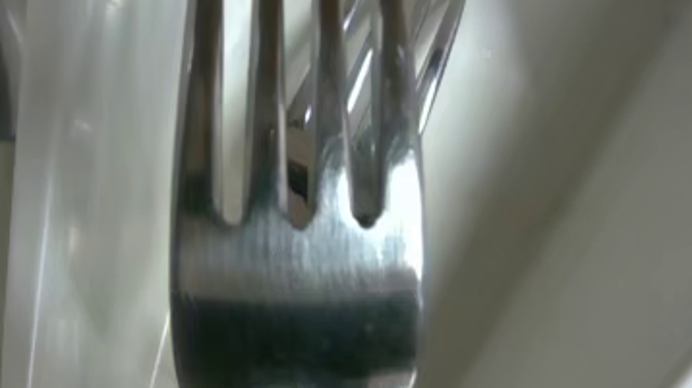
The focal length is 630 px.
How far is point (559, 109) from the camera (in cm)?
11.7
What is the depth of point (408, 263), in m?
0.078
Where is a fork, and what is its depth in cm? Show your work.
Location: (298, 296)
Endpoints: (171, 265), (422, 265)
Apparent size = 422 - 171 = 251 px
True size: about 3.1 cm
Depth = focal length * true size / apparent size = 630 * 3.1 / 251 = 7.8 cm
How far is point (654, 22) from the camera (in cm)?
10.7
